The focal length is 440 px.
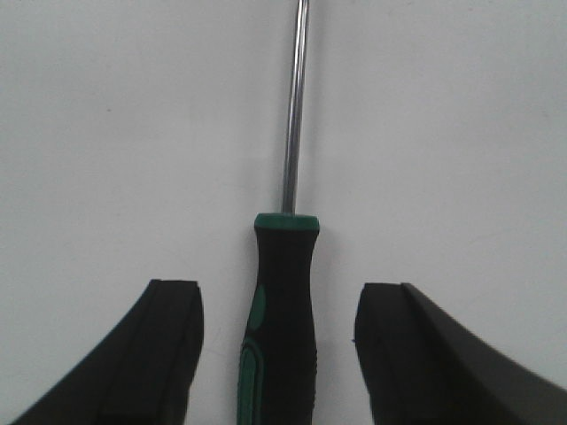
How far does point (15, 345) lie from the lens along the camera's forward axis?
0.206 m

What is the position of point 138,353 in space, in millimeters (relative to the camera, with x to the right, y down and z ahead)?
(-27, 30, 84)

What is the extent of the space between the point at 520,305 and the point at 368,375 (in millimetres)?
123

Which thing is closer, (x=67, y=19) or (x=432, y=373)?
(x=432, y=373)

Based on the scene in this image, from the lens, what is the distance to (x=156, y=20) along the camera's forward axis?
0.197 meters

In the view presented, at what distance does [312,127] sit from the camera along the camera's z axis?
19.4 centimetres

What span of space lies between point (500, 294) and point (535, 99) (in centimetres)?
8.5

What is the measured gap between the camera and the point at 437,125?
191 mm

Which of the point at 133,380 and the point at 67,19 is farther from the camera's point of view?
the point at 67,19

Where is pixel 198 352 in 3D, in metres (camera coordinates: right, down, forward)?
(-0.020, 0.038, 0.109)

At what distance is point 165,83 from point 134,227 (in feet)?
0.218

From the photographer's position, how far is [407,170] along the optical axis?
19.2 cm

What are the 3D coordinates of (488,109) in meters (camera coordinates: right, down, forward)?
(0.089, -0.038, 0.190)

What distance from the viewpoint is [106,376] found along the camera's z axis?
0.079m

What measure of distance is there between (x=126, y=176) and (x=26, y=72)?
6.6cm

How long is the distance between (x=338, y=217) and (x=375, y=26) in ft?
0.279

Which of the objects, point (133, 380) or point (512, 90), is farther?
point (512, 90)

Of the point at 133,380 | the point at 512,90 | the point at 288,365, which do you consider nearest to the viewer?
the point at 133,380

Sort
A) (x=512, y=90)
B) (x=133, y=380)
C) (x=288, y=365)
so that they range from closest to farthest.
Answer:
(x=133, y=380), (x=288, y=365), (x=512, y=90)

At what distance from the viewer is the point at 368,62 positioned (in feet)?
0.630

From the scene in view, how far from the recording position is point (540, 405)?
0.064m

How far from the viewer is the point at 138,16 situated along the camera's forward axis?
198 mm

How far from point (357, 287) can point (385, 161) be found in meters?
0.057
